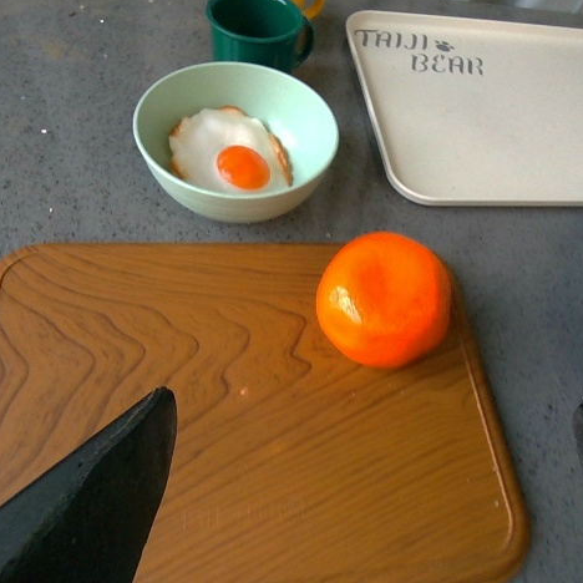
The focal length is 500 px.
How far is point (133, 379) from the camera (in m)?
0.262
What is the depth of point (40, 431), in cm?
24.0
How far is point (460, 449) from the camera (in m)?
0.272
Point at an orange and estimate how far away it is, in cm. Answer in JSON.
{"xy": [384, 290], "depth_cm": 25.1}
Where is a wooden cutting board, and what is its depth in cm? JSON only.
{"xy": [329, 473], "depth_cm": 25.4}
